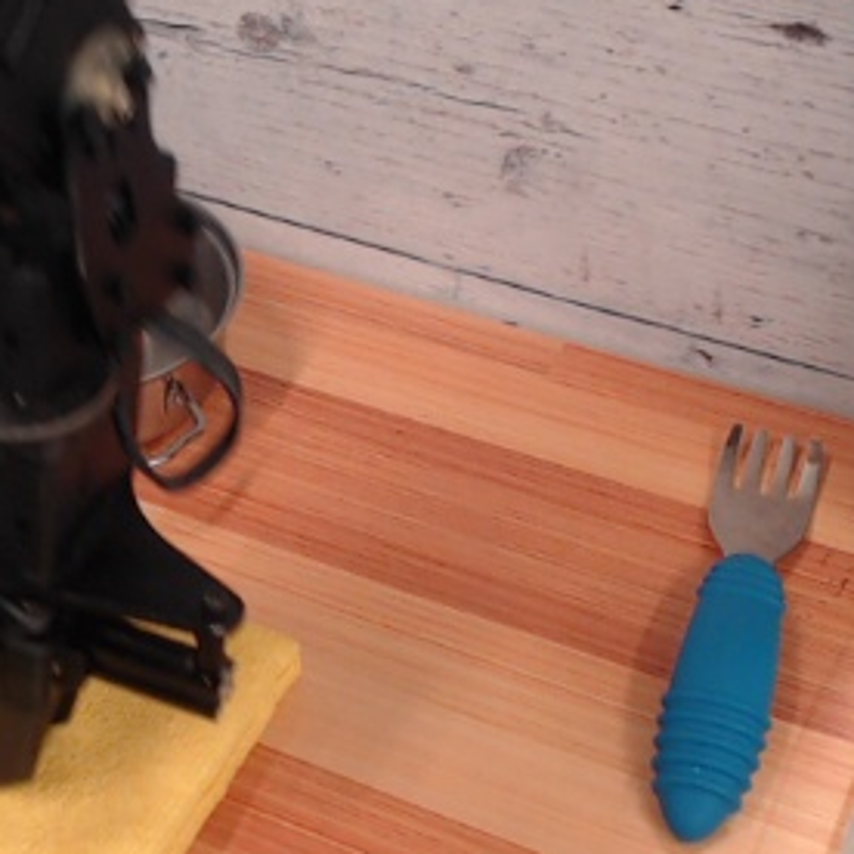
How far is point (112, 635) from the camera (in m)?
0.39
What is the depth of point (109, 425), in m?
0.39
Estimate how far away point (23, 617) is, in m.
0.40
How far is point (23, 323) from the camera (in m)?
0.33
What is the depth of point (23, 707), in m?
0.40
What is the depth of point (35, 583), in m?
0.38
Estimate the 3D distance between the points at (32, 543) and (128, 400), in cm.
4.1
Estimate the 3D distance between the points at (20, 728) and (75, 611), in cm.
3.5
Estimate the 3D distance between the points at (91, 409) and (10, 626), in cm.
6.3
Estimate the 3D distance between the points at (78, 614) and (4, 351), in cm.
7.1
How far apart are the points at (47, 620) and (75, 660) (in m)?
0.01
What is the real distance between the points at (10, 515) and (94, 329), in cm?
4.6
